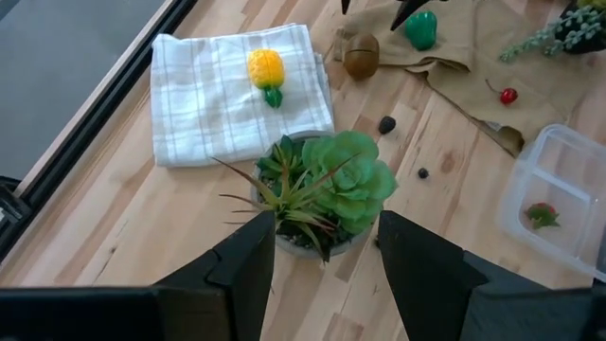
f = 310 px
depth from camera, the dark round berry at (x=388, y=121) vs the white succulent pot at (x=306, y=252): farther
From the camera's view, relative to the potted succulent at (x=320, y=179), the white cloth at (x=215, y=121) is on the left.
For the white succulent pot at (x=306, y=252) to get to the white cloth at (x=215, y=121), it must be dragged across the image to the left.
In distance from the camera, the potted succulent compared with the white cloth at (x=215, y=121) is closer.
